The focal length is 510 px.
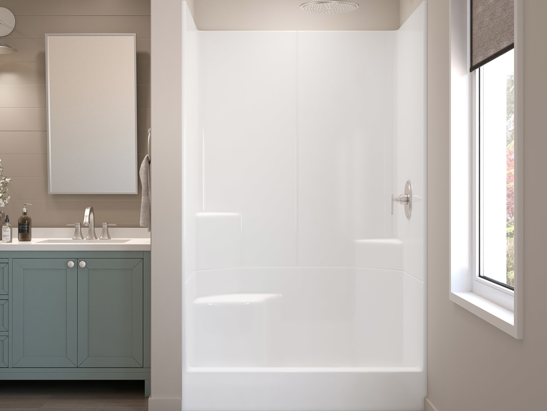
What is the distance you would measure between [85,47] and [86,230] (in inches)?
44.6

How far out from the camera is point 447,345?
87.6 inches

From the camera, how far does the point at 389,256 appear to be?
2902 mm

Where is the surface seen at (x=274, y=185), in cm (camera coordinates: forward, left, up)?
(305, -1, 12)

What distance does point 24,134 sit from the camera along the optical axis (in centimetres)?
322

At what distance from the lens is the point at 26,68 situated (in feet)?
10.5

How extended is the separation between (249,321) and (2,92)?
2.11m

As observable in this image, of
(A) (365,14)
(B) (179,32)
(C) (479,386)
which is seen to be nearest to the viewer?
(C) (479,386)

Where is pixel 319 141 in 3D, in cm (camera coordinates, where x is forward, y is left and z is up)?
(305, -27, 38)

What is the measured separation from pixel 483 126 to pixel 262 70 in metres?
1.40

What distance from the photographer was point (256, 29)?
2996 mm

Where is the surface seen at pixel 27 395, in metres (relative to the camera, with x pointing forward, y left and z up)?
(2.78, 1.34, -1.04)

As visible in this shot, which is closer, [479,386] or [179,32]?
[479,386]

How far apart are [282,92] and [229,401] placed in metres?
1.74

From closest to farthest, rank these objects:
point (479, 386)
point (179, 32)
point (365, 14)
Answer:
point (479, 386) < point (179, 32) < point (365, 14)

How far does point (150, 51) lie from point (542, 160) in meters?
2.04

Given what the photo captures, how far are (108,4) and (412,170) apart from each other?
2119 millimetres

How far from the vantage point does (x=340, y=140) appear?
3052 millimetres

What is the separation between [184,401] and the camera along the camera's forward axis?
101 inches

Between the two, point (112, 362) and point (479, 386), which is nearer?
point (479, 386)

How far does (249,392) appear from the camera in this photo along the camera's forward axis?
2.56 metres

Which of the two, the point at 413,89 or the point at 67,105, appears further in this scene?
the point at 67,105

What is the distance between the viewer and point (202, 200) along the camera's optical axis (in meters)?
2.99
